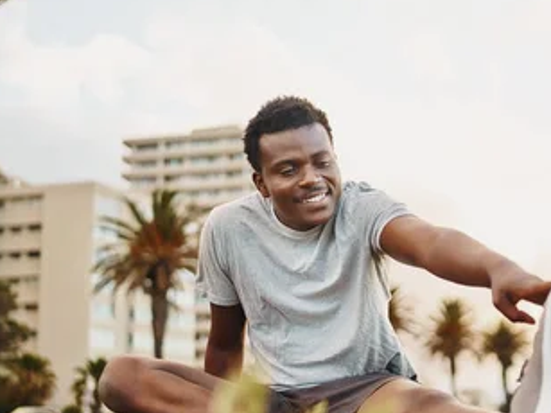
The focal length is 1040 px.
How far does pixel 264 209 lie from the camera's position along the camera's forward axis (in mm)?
4210

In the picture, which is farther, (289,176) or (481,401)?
(481,401)

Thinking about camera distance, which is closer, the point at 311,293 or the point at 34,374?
the point at 311,293

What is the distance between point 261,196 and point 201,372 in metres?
0.84

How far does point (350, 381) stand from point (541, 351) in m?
1.38

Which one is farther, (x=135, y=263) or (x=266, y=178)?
(x=135, y=263)

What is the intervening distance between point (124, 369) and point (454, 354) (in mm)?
47883

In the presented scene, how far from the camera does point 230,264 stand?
424 cm

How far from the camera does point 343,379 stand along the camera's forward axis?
12.3ft

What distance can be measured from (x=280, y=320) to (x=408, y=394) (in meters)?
0.80

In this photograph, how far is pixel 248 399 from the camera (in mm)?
1491

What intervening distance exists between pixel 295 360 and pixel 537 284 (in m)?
1.52

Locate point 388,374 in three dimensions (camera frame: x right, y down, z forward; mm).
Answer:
(410, 609, 3744)

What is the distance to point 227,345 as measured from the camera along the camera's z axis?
14.2 feet

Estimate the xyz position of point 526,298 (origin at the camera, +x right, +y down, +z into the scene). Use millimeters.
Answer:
(639, 234, 2616)

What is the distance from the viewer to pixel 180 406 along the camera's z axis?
3.65 metres

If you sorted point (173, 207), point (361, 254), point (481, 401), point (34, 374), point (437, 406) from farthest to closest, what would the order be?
point (34, 374), point (481, 401), point (173, 207), point (361, 254), point (437, 406)

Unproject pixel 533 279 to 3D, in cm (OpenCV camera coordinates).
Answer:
(65, 18, 259)

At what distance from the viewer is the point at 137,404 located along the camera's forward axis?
12.2 feet

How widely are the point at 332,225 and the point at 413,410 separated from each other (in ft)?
2.96

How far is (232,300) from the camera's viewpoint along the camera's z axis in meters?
4.34

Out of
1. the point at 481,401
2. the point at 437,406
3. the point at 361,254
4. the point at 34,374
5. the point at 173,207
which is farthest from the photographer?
the point at 34,374

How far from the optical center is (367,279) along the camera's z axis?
12.7 ft
